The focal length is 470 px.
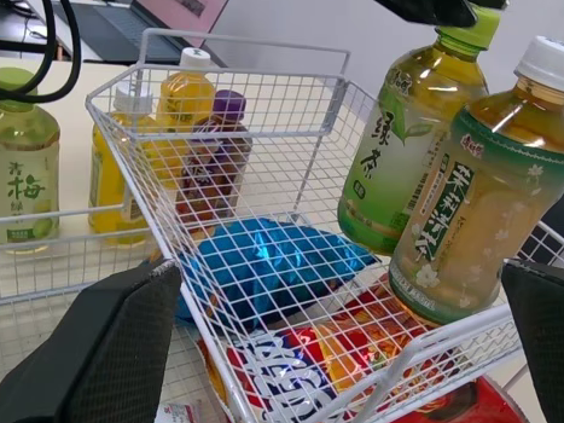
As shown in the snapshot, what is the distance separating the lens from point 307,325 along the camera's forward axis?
1.006 ft

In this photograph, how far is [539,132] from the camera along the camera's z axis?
0.637 ft

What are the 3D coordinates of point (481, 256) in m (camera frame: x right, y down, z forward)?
(0.095, 0.022, 0.218)

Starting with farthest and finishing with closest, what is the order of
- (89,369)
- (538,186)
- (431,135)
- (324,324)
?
(324,324), (431,135), (538,186), (89,369)

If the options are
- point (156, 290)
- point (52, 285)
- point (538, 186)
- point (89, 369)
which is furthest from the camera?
point (52, 285)

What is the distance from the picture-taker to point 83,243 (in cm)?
43.9

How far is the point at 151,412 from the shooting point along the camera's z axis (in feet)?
0.273

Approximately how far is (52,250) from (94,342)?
15.69 inches

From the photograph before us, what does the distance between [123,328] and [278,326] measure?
291 mm

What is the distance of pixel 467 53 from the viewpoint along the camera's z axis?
240 millimetres

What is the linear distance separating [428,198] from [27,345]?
29.7 centimetres

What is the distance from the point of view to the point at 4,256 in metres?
0.403

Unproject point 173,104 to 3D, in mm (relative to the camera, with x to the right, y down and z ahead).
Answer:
(-98, -96, 438)

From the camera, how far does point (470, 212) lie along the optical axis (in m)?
0.211

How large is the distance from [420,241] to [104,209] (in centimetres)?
25.0

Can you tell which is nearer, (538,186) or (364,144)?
(538,186)

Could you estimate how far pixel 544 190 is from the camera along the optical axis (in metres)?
0.199

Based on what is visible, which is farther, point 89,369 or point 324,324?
point 324,324

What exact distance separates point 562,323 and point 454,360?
0.573 feet

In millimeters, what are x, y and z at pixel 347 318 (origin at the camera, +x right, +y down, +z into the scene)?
(45, 74, 323)

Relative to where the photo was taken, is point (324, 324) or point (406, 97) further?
point (324, 324)

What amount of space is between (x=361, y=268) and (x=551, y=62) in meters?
0.207

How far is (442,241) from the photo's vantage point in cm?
22.7
